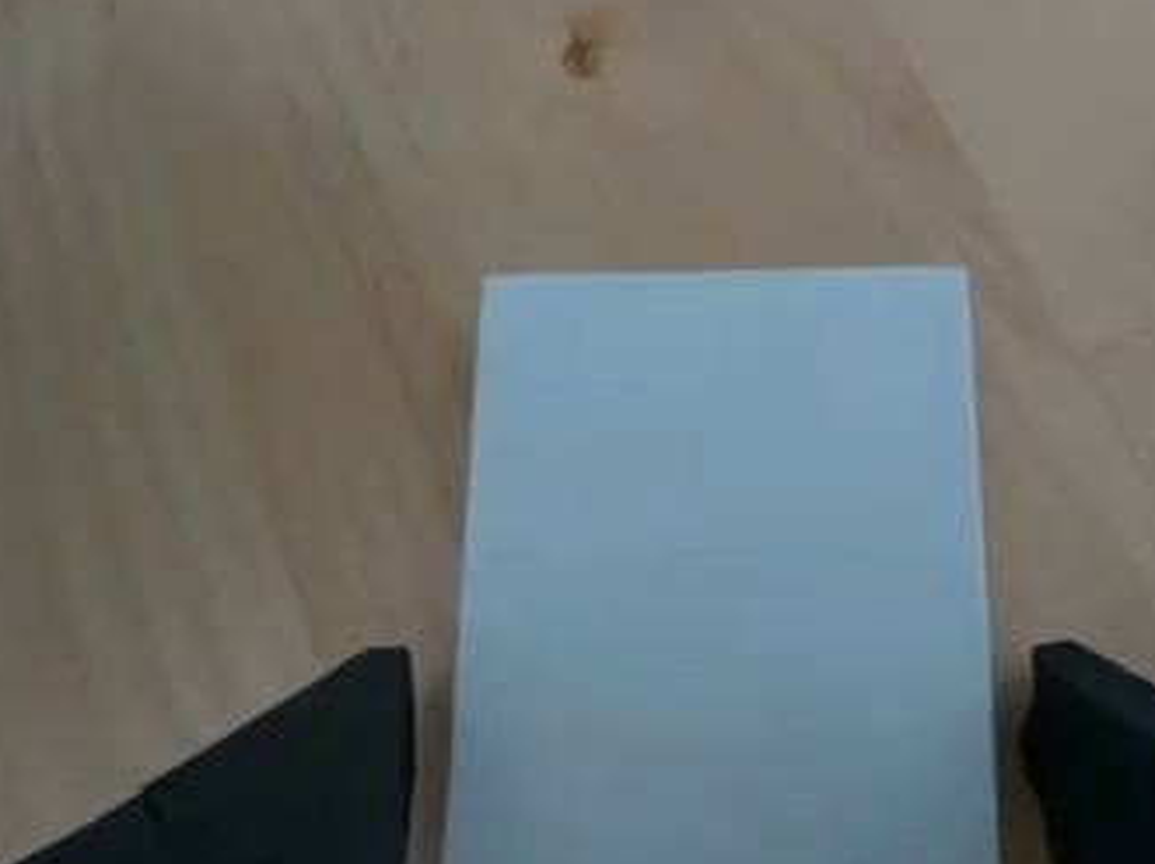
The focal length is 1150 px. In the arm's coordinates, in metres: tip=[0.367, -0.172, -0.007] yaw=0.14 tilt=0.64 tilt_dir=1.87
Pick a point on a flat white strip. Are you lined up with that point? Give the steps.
Flat white strip: at (726, 641)
Where the gripper would land if lowered straight down: (711, 699)
Gap right in the picture ≈ 0.002 m
Gap up in the picture ≈ 0.005 m
Picture right, in the arm's axes = (cos(yaw), sin(yaw)) = (cos(0.14), sin(0.14)) = (0.990, 0.140)
Picture up, in the arm's axes = (-sin(yaw), cos(yaw)) = (-0.140, 0.990)
Move = gap right × picture right + gap up × picture up = 0.002 × (0.990, 0.140) + 0.005 × (-0.140, 0.990) = (0.001, 0.005) m
New position = tip + move = (0.367, -0.172) + (0.001, 0.005) = (0.368, -0.167) m
Length of the move = √(0.001² + 0.005²) = 0.005 m
Lined up (within 0.02 m)? 0.005 < 0.02, so yes
